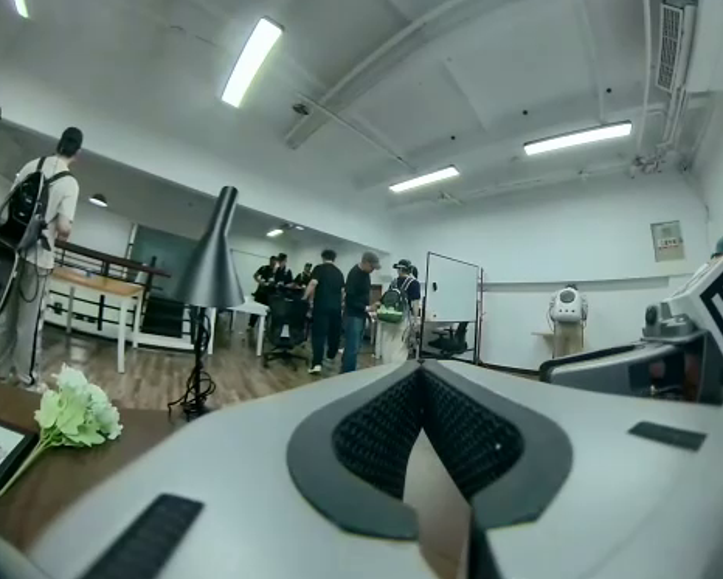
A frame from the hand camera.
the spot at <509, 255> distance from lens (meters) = 3.22
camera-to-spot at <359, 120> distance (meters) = 2.80
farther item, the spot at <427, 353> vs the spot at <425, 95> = spot at <427, 353>
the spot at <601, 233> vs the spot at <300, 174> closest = spot at <601, 233>
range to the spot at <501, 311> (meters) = 3.31
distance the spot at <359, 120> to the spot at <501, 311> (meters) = 3.65
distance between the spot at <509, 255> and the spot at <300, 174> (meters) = 3.80
